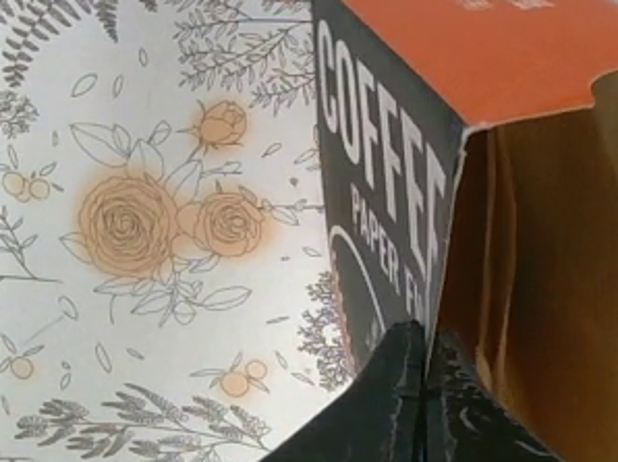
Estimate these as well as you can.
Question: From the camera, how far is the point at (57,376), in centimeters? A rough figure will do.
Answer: 35 centimeters

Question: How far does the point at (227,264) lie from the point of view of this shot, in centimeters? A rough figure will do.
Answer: 34 centimeters

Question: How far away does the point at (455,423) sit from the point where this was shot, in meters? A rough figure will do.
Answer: 0.09 meters

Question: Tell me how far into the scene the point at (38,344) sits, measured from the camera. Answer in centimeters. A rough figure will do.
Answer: 35 centimeters

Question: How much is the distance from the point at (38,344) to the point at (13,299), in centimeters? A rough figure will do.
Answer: 2 centimeters

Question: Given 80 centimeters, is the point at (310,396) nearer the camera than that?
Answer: yes

